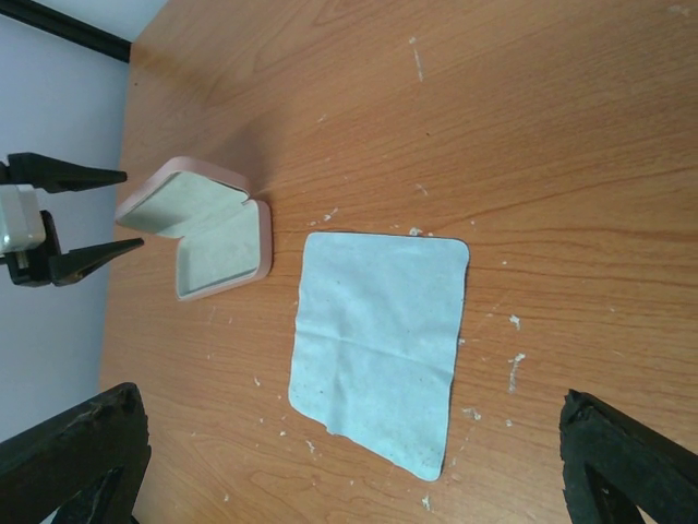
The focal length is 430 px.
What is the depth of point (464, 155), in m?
0.235
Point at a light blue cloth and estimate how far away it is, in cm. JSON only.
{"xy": [382, 295], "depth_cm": 26.7}
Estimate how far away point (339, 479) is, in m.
0.278
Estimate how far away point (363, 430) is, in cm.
26.7
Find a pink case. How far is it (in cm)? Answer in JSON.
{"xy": [142, 213], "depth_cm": 39.8}
